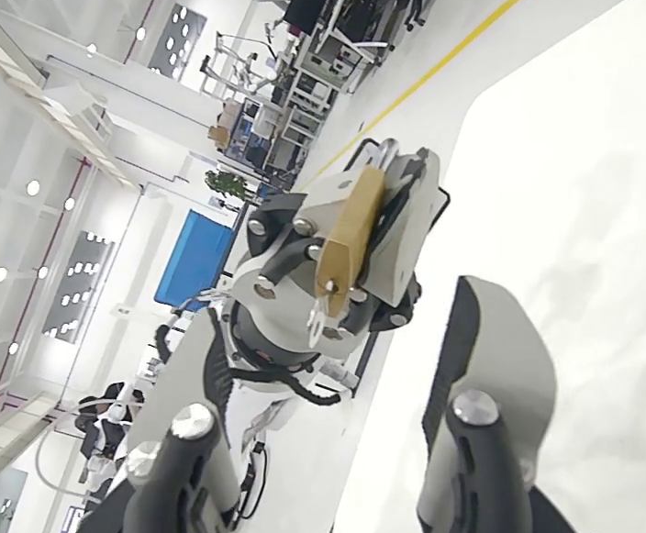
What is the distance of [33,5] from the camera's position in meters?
4.459

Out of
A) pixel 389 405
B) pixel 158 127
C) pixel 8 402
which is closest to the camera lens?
pixel 389 405

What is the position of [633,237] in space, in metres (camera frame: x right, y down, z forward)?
(0.212, -0.021, 0.300)

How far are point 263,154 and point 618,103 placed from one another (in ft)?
20.136

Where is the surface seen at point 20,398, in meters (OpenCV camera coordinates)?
(-4.698, 2.022, 6.385)

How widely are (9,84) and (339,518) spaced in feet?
19.448

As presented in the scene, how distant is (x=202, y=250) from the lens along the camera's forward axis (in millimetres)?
2393

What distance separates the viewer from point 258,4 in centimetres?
693.0

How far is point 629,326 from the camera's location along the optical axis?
276mm

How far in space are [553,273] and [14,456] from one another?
7728 millimetres

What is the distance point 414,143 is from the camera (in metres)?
3.045

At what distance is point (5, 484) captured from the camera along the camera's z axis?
5.656 metres

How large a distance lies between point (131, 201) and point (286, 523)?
579.1 centimetres

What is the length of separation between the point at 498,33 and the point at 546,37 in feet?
1.825

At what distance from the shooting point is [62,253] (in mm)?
6526

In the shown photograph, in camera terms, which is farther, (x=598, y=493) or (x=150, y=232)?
(x=150, y=232)

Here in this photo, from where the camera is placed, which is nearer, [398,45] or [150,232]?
[398,45]

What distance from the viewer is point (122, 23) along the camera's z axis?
20.641 ft

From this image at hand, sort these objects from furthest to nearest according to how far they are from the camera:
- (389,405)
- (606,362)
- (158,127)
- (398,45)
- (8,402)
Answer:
(8,402)
(158,127)
(398,45)
(389,405)
(606,362)

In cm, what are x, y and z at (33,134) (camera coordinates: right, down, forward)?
(-364.3, -170.3, 546.5)

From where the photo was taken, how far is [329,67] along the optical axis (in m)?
5.439

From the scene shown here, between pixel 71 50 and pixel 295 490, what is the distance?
5108 mm

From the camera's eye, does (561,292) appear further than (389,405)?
No
